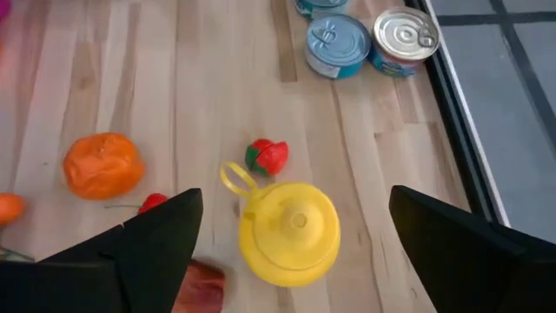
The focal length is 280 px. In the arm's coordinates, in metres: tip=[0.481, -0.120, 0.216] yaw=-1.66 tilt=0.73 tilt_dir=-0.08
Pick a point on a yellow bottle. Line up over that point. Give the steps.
Yellow bottle: pixel (288, 223)
Where the gripper would land: (299, 215)
Gap right in the image ≈ -0.005 m
Gap up in the image ≈ -0.003 m
Image right, in the arm's axes = (cos(yaw), sin(yaw)) = (cos(-1.66), sin(-1.66)) = (-0.089, -0.996)
Image up, in the arm's axes = (-sin(yaw), cos(yaw)) = (0.996, -0.089)
Move = gap right * image right + gap up * image up = -0.005 * (-0.089, -0.996) + (-0.003) * (0.996, -0.089) = (-0.003, 0.005) m
Target = tip + move = (0.481, -0.120) + (-0.003, 0.005) = (0.478, -0.115) m
Distance to move = sqrt((-0.003)^2 + 0.005^2) = 0.006 m
Lined up already (within 0.02 m)? 0.006 < 0.02, so yes
